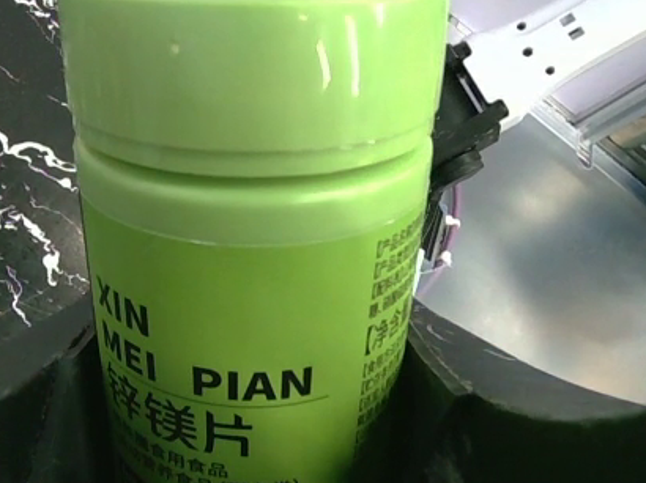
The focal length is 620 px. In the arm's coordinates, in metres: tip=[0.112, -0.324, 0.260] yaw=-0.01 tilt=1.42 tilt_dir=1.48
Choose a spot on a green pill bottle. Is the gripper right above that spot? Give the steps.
Green pill bottle: at (256, 255)
Spot straight below the gripper: (52, 434)
Offset right in the image ≈ -0.032 m (as if seen from straight overhead; perspective puts the point's pixel right of the landing spot)
Offset up in the image ≈ -0.030 m (as if seen from straight overhead; perspective puts the point's pixel above the landing spot)
Image right, in the arm's axes = (cos(yaw), sin(yaw)) = (cos(-0.01), sin(-0.01)) = (1.000, -0.010)
Image up, in the arm's axes = (-sin(yaw), cos(yaw)) = (0.010, 1.000)
Move = offset right × image right + offset up × image up = -0.032 × (1.000, -0.010) + (-0.030) × (0.010, 1.000) = (-0.032, -0.030) m
Goal = tip + move = (0.112, -0.324) + (-0.032, -0.030) = (0.080, -0.354) m
Length of the move = √((-0.032)² + (-0.030)²) = 0.044 m
Lined up (within 0.02 m)? 0.044 ≥ 0.02, so no
